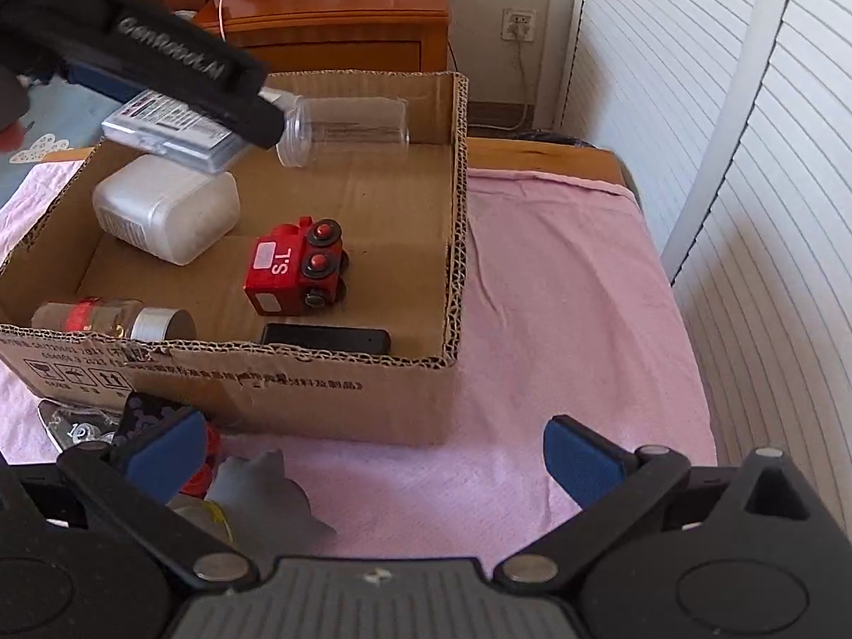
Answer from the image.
Test: the toy train at x=300, y=267 width greater than 40 millimetres? Yes or no?
Yes
how far away is the plastic tub at x=167, y=211 from the camera in this shot
283 millimetres or so.
Please tell me whether the spice jar at x=114, y=321 or the nightstand at x=339, y=17 is farther from the camera.
Probably the nightstand.
Please compare the cardboard box at x=283, y=376 and the cloth-covered bench at x=571, y=305 and say which is nearer to the camera.
That would be the cardboard box.
